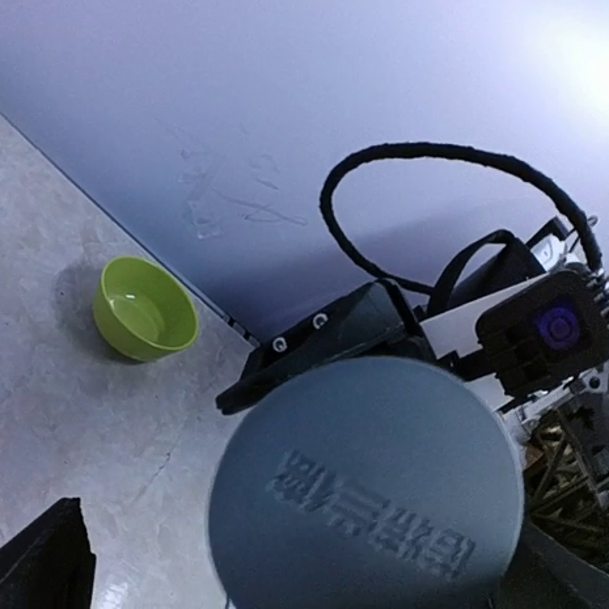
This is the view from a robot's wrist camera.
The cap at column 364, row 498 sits 1.7 in from the gripper's fingertips.
